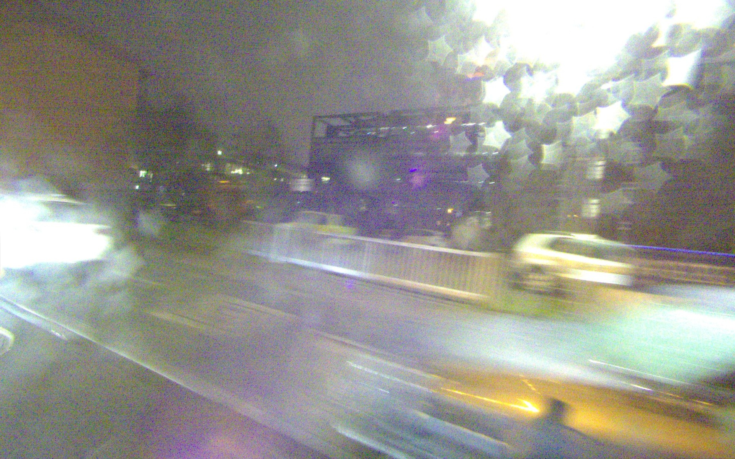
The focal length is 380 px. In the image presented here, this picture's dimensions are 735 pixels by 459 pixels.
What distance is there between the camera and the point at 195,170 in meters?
15.2

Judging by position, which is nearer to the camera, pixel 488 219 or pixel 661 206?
pixel 661 206

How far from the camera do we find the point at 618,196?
37.2m

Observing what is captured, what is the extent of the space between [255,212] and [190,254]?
5.15 meters

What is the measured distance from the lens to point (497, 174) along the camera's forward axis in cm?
4354

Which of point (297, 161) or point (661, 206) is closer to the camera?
point (661, 206)

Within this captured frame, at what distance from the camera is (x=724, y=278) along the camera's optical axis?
216 inches

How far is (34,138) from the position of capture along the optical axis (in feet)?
110

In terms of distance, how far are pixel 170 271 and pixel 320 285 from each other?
10.8 ft

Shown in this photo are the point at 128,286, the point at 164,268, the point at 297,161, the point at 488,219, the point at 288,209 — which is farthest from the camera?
the point at 297,161

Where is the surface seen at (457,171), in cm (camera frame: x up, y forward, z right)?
(804, 4610, 1077)

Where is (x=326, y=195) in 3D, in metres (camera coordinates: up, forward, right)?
(6.42, 56.47, -6.36)

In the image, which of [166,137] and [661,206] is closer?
[166,137]

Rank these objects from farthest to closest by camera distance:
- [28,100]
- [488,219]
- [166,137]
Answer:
[488,219]
[28,100]
[166,137]

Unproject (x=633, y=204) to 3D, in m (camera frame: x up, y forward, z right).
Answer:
(3.37, 36.78, 25.71)

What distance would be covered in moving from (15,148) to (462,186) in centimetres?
4370

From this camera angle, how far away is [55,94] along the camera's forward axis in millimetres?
34222

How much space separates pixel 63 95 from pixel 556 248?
4328 centimetres

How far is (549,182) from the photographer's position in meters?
40.7

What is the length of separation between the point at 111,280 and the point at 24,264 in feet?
4.35

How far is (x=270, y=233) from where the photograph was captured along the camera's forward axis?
10748mm

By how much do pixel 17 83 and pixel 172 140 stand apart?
2960cm

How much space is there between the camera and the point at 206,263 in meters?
9.96
